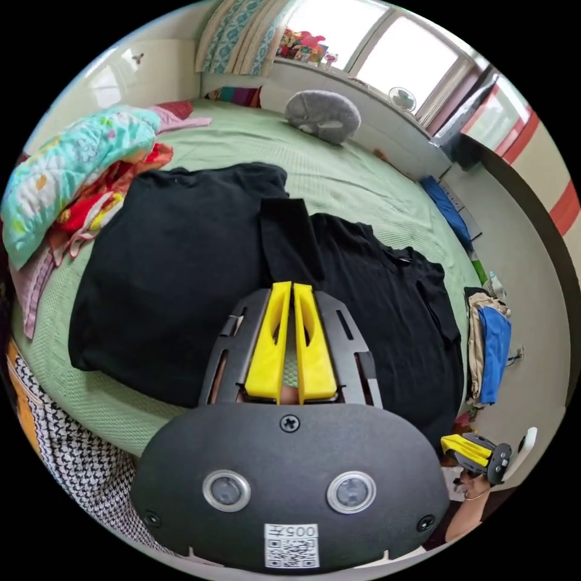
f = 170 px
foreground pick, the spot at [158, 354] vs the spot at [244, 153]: The spot at [158, 354]
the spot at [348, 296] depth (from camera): 271 mm
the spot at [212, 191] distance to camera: 226 mm
